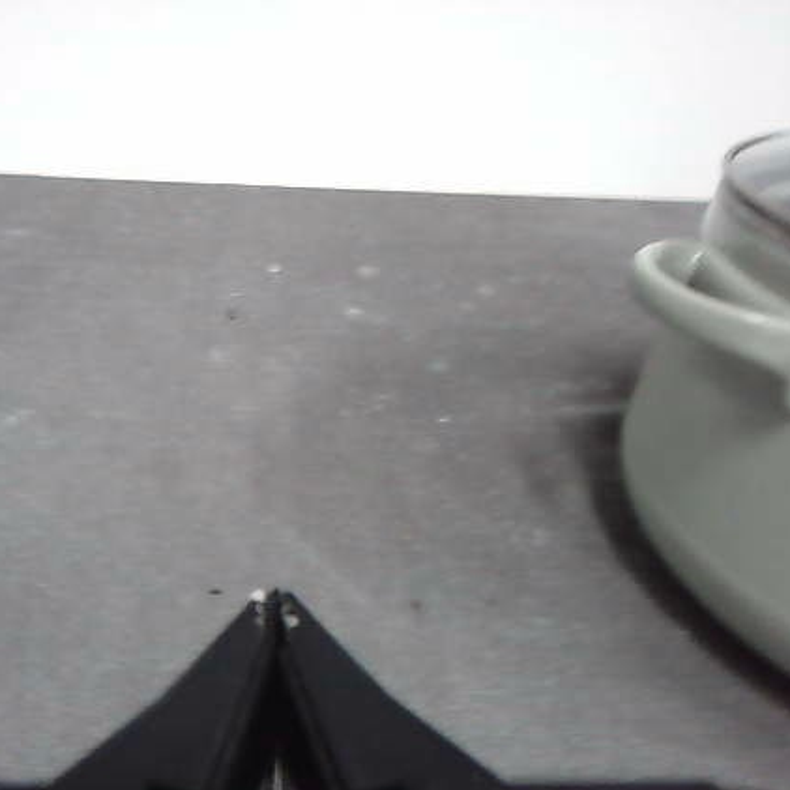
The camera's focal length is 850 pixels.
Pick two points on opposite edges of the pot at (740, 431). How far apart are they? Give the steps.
Physical size ≈ 17.4 cm
Opposite edges: (740, 146), (740, 633)
Apparent size = 633 - 146 = 487 px
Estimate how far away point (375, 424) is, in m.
0.414
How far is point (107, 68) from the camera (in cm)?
68.9
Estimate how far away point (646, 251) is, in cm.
27.1
